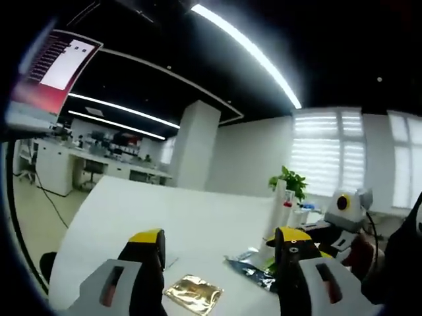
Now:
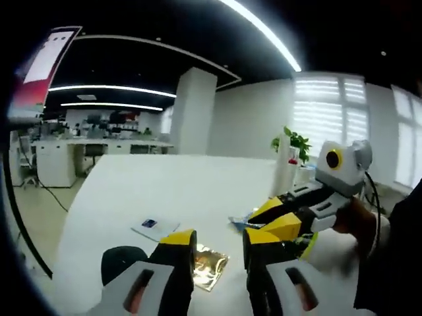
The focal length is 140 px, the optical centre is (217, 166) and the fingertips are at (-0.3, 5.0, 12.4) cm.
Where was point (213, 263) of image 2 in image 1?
[209, 294]
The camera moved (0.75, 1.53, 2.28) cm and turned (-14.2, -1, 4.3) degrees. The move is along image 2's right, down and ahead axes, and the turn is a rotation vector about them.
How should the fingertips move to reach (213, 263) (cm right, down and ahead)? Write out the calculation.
Match in image 1: (209, 294)
Lens distortion: too large to triangulate
Depth by eye ≈ 14.4 cm
Right of the camera ≈ -0.4 cm
Down from the camera ≈ 12.0 cm
Offset = (right, down, depth) − fingertips = (-0.4, 12.0, 14.4) − (-0.3, 5.0, 12.4) = (-0.1, 7.0, 2.0) cm
If I closed now, would that point be between the fingertips? no
